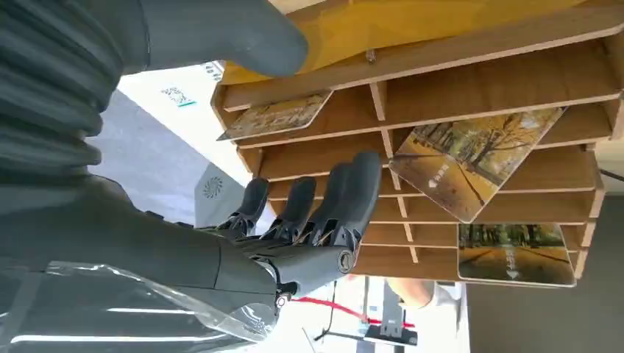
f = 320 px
depth of the spot at pixel (396, 218)
~8.5 inches

How far from the camera would you say the spot at pixel (266, 140) is?
~8.1 inches

Where along the depth axis is the spot at pixel (494, 327), counting from the camera?
~11.2 inches

